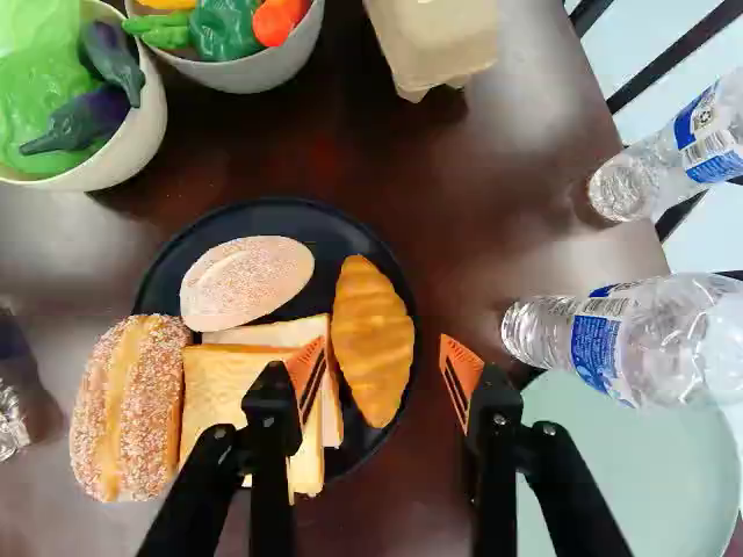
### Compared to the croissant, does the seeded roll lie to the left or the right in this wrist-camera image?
Left

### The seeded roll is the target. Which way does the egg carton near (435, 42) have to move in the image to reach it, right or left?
Left

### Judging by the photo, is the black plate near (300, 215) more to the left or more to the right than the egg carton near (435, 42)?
Left

